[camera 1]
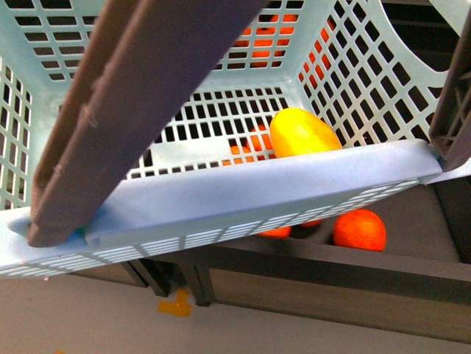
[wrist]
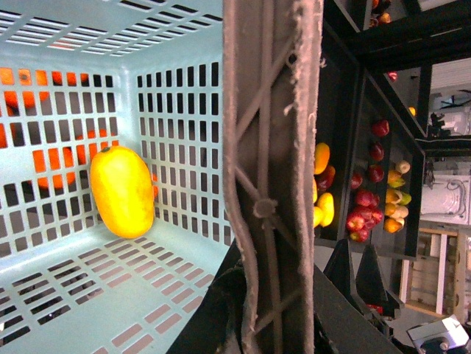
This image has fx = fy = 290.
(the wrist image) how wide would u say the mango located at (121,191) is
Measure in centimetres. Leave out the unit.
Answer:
6.3
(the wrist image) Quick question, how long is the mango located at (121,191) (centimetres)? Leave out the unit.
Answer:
10.0
